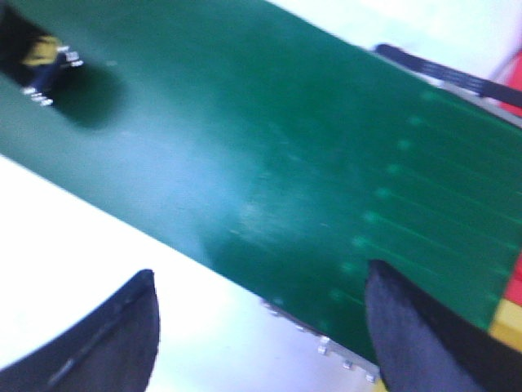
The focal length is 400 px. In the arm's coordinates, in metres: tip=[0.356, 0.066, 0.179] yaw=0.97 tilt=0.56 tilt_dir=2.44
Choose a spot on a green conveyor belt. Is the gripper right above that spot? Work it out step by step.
Green conveyor belt: pixel (256, 142)
Going straight down, the gripper lands at: (256, 284)
Gap right in the image ~ 0.001 m
Gap up in the image ~ 0.075 m
Image right, in the arm's axes = (cos(yaw), sin(yaw)) = (cos(0.97), sin(0.97)) = (0.565, 0.825)
Image up, in the arm's axes = (-sin(yaw), cos(yaw)) = (-0.825, 0.565)
Move = gap right * image right + gap up * image up = 0.001 * (0.565, 0.825) + 0.075 * (-0.825, 0.565) = (-0.061, 0.043) m
Goal = tip + move = (0.356, 0.066) + (-0.061, 0.043) = (0.295, 0.109) m
Length of the move = sqrt((-0.061)**2 + 0.043**2) = 0.075 m
Lined up (within 0.02 m)? 0.075 >= 0.02, so no
